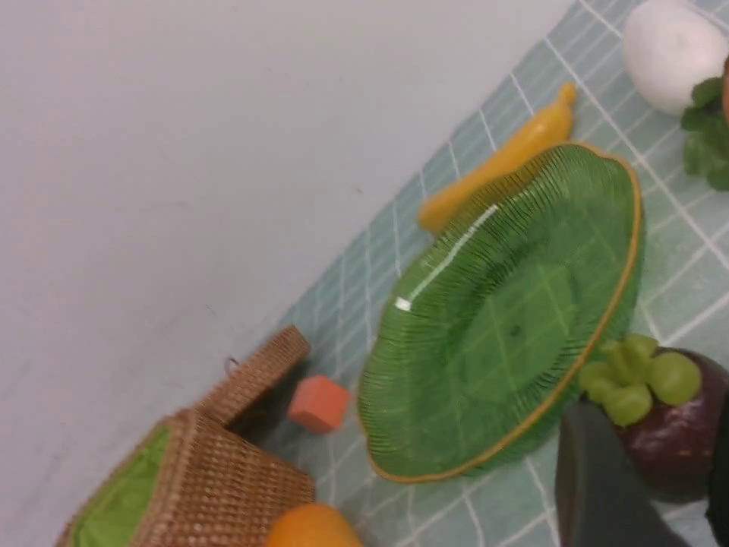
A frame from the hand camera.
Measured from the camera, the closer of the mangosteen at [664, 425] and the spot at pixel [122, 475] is the mangosteen at [664, 425].
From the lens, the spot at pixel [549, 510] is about 343 mm away.
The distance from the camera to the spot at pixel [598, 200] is 442 mm.
